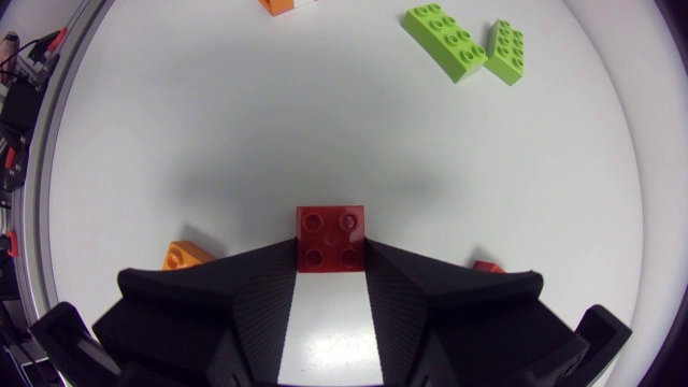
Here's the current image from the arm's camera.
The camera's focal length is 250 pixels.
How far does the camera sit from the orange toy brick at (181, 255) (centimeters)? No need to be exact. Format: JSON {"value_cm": 10}
